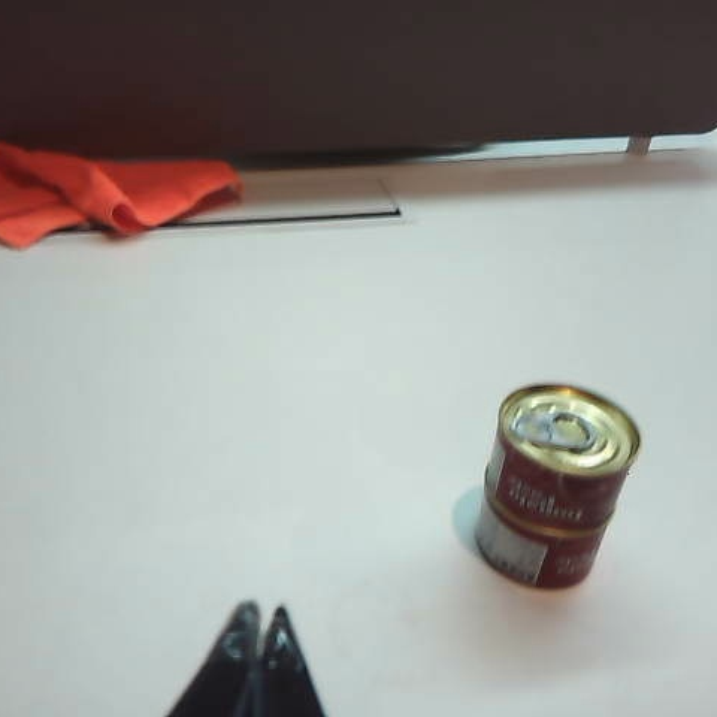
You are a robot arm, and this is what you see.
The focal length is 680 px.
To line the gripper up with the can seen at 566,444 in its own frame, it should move 100 millimetres right and 77 millimetres down.
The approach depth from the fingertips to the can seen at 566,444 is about 152 millimetres.
